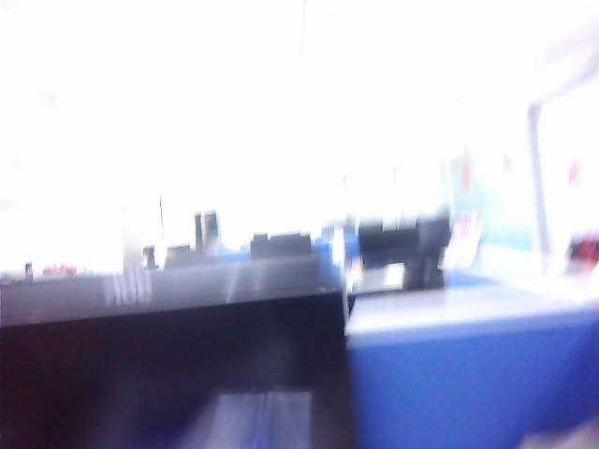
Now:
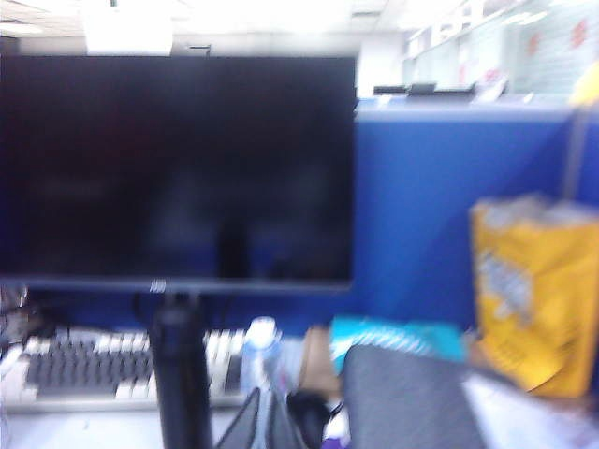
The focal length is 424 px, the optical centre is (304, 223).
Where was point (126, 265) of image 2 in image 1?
out of view
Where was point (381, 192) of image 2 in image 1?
[390, 435]
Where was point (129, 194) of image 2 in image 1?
out of view
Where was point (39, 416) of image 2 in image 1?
out of view
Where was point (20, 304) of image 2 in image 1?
out of view
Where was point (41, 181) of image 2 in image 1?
out of view
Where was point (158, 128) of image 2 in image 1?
[51, 423]
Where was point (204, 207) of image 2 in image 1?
out of view
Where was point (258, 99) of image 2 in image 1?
[207, 361]
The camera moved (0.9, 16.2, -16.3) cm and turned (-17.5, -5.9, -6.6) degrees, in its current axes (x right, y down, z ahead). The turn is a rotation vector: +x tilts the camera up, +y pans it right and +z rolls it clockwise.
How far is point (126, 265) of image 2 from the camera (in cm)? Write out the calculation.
Same point in image 1: out of view, so can't triangulate
Estimated depth ≈ 67.2 cm
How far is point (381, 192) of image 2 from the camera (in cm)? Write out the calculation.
Same point in image 1: (390, 435)
Lens distortion: small
Corrected for the turn = (390, 435) rotated by (17.5, 5.9, 6.6) degrees = (410, 304)
Shift in y = 304 - 192 = 112 px
Pixels from centre = 304 - 223 = 81 px
Depth = (focal length · move down - pixels from centre · move ahead) / shift = (424 · 16.2 - 81 · (-16.3)) / 112 = (6868.8 - (-1320.3)) / 112 = 8189.1 / 112 = 73.1 cm
